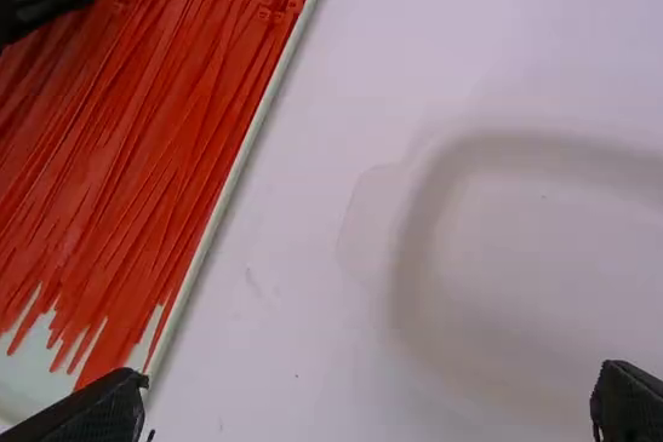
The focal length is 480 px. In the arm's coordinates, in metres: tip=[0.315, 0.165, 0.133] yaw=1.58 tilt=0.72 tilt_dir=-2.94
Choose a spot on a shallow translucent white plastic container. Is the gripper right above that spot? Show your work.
Shallow translucent white plastic container: pixel (560, 260)
Spot straight below the gripper: (425, 360)
Offset right in the picture ≈ 0.073 m
Offset up in the picture ≈ 0.050 m
Picture right, in the arm's axes = (cos(yaw), sin(yaw)) = (cos(1.58), sin(1.58)) = (-0.009, 1.000)
Picture up, in the arm's axes = (-sin(yaw), cos(yaw)) = (-1.000, -0.009)
Move = offset right × picture right + offset up × picture up = 0.073 × (-0.009, 1.000) + 0.050 × (-1.000, -0.009) = (-0.051, 0.073) m
Target = tip + move = (0.315, 0.165) + (-0.051, 0.073) = (0.264, 0.238) m
Distance to move = √((-0.051)² + 0.073²) = 0.089 m
Lined up (within 0.02 m)? 0.089 ≥ 0.02, so no
